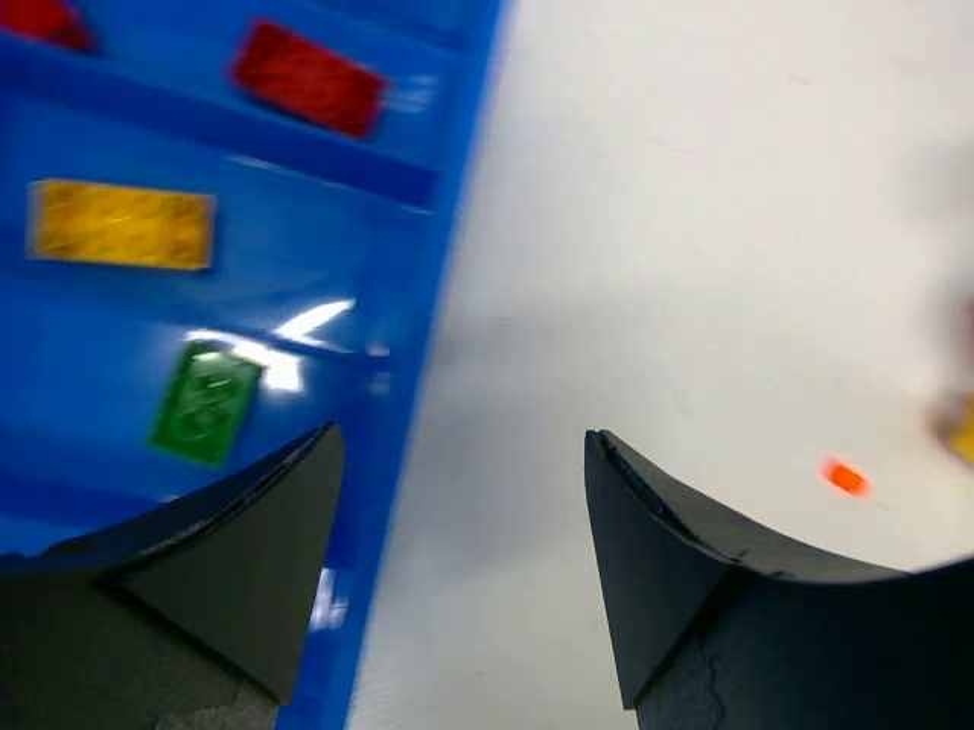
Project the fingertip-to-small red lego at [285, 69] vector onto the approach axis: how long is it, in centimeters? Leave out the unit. 18.9
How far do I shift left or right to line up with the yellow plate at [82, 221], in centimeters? 16.0 to the left
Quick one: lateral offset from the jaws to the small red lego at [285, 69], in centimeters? 8.6 to the left
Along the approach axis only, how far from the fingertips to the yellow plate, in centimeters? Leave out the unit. 11.6
